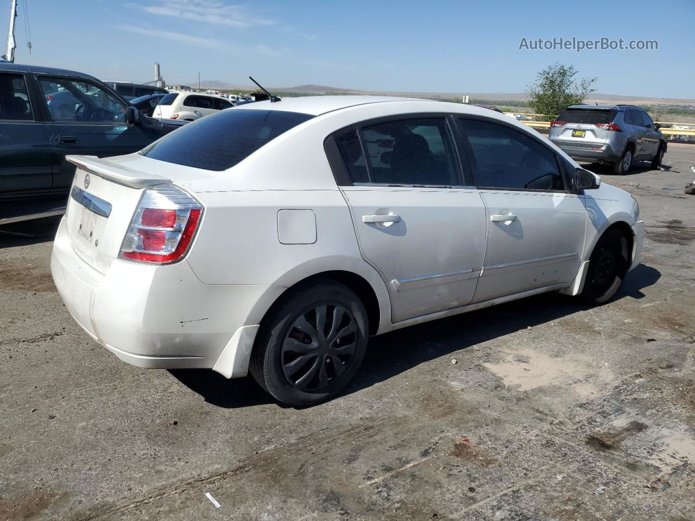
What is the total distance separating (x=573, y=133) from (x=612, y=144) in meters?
0.95

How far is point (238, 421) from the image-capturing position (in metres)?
3.19

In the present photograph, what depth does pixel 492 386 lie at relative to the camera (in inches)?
145

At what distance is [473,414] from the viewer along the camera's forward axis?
3342 mm

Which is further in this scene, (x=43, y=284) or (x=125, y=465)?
(x=43, y=284)

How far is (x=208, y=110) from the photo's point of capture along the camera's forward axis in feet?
70.2

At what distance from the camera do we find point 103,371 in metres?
3.67

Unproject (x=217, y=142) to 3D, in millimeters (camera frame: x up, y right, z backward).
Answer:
(668, -736, -3543)

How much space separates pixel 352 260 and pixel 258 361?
706 mm

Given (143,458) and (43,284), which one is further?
(43,284)

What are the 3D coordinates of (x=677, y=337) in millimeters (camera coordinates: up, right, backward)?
(-570, 2432, -4609)

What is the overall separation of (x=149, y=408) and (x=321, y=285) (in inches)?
43.9

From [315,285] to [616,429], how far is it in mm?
1724

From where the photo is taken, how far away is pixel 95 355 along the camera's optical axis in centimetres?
387

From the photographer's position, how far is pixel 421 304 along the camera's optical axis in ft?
12.3

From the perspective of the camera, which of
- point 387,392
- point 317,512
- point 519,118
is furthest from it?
point 519,118

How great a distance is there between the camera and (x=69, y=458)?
2.82m

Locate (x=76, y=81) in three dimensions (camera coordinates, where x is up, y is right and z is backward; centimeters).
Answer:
(199, -301, -695)

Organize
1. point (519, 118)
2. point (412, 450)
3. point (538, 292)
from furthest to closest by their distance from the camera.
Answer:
point (519, 118) → point (538, 292) → point (412, 450)

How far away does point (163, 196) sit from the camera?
286cm

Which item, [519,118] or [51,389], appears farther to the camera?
[519,118]

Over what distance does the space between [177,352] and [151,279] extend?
380 mm

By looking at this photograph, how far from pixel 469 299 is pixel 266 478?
1.88 m
